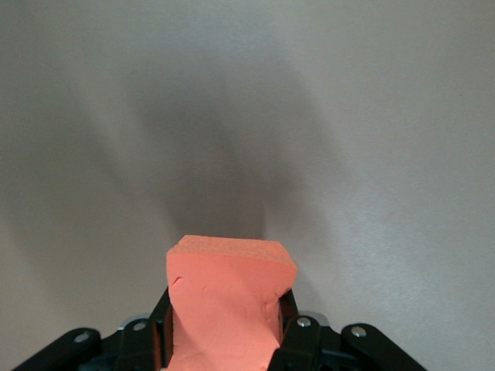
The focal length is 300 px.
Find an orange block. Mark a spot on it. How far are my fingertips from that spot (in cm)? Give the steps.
Where the fingertips would meet: pixel (229, 295), depth ≈ 16.4 cm
Orange block: pixel (227, 282), depth ≈ 13.3 cm
Ahead = object depth − fingertip depth = 13.3 − 16.4 = -3.1 cm
Right of the fingertips ≈ 0.1 cm
Down from the fingertips ≈ -1.7 cm
Straight-line distance = √(ahead² + right² + down²) = √((-3.1)² + 0.1² + (-1.7)²) = 3.5 cm
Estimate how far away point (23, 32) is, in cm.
24.8
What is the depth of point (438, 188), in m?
0.202
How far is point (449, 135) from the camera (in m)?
0.199
